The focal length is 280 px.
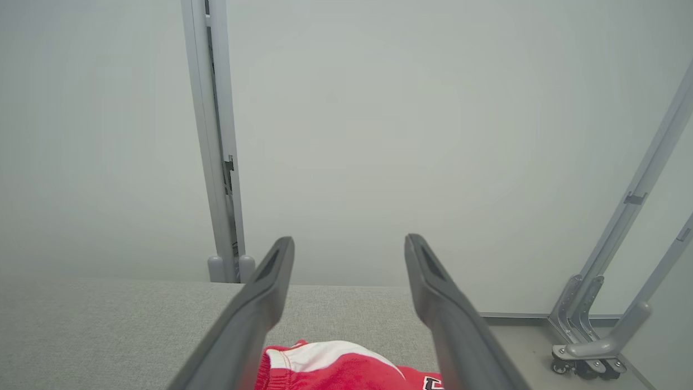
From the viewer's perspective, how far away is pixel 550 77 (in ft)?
1.849

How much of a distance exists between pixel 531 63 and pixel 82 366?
2.725 ft

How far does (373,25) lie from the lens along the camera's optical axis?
512 millimetres

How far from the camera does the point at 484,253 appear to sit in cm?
73.8

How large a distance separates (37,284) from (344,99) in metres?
0.575

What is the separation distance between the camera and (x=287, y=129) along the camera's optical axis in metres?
0.583

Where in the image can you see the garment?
(335, 370)

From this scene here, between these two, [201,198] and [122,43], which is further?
[201,198]

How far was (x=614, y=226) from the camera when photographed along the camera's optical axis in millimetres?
691

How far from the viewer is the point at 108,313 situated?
1.103 ft

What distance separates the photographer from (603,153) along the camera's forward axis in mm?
635

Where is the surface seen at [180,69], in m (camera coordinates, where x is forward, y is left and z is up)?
(0.517, 0.314, 0.238)

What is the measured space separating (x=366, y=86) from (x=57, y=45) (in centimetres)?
58.0

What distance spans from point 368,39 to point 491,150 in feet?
1.177

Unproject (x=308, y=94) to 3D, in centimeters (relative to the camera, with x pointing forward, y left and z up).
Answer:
(55.6, 7.6, 20.1)

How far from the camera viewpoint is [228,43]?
512 mm

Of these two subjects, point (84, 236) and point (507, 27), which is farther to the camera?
point (84, 236)
